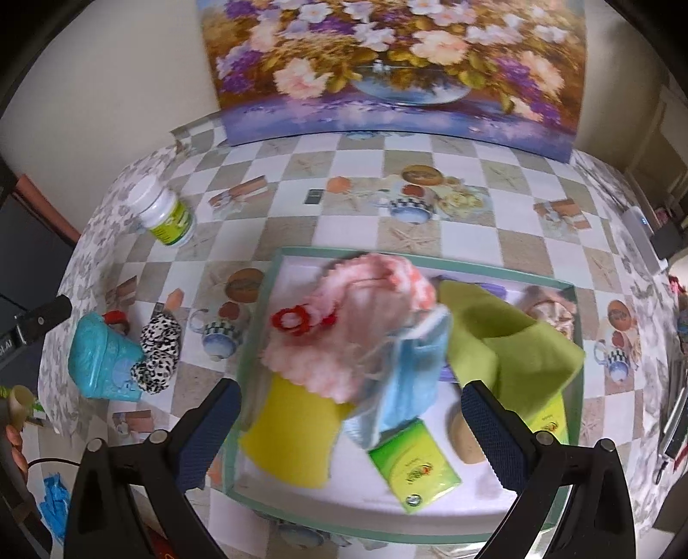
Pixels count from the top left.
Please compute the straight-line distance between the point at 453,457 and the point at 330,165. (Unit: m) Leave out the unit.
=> 0.355
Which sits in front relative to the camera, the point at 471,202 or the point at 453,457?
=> point at 453,457
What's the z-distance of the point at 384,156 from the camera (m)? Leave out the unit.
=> 0.310
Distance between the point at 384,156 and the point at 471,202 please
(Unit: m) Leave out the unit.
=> 0.130
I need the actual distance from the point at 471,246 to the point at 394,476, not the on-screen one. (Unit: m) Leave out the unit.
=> 0.223
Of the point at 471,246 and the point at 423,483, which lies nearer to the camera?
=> point at 423,483
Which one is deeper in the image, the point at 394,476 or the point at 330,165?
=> point at 330,165
